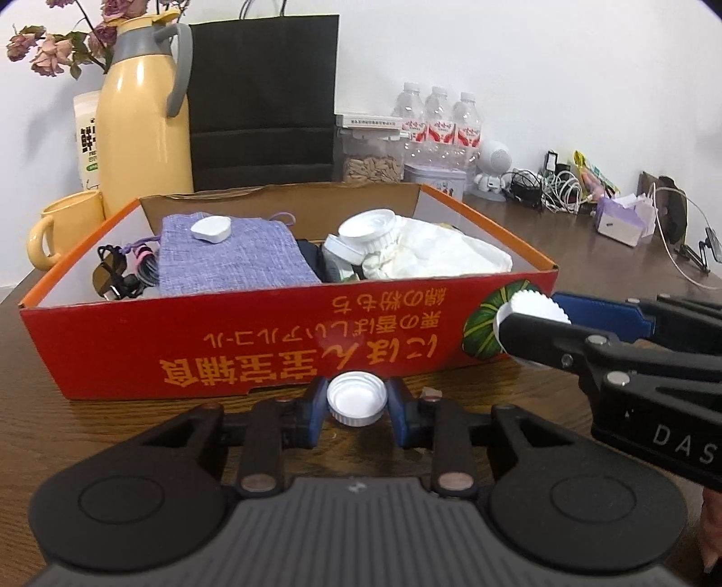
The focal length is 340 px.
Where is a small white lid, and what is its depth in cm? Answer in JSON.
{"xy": [357, 394], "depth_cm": 14.9}
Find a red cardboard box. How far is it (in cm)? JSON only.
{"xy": [204, 345], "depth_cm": 15.2}
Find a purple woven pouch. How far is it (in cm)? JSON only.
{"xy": [259, 255], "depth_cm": 20.4}
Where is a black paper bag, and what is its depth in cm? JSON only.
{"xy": [261, 84], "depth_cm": 43.9}
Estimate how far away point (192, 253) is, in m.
0.199
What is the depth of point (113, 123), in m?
0.291
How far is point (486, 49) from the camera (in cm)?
55.4
